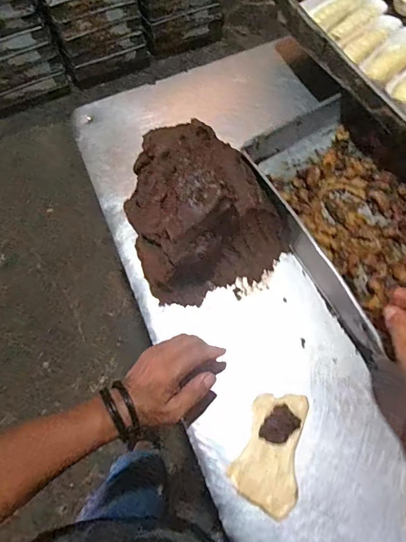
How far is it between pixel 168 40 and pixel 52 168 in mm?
889

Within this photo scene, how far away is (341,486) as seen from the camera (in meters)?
0.481

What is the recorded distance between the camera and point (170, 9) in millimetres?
1540

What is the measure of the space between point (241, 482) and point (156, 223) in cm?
31.6

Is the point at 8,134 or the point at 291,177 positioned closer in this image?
the point at 291,177

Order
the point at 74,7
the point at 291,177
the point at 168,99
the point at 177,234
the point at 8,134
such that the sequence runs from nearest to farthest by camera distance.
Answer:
the point at 177,234
the point at 291,177
the point at 168,99
the point at 74,7
the point at 8,134

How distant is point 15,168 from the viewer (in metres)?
1.929

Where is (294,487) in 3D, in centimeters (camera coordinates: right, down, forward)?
(10.3, 23.8, 47.9)

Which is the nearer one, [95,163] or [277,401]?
[277,401]

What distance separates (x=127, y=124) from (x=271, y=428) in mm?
524

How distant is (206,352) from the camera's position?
1.541 ft

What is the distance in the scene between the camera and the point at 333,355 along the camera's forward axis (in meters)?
0.523

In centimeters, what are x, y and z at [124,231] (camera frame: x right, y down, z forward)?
(-12.2, -6.4, 60.3)

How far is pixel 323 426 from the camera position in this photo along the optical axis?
19.55 inches

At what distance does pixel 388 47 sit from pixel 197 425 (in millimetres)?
636

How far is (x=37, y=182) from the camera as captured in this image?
1.998m

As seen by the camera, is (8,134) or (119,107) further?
(8,134)

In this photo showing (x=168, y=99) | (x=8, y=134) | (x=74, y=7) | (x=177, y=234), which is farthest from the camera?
(x=8, y=134)

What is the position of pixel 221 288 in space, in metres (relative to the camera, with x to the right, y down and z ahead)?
(0.026, 0.021, 0.565)

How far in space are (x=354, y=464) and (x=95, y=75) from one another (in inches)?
69.81

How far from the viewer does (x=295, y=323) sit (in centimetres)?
54.2

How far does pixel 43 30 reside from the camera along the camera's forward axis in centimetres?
142.6

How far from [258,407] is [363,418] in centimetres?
12.5
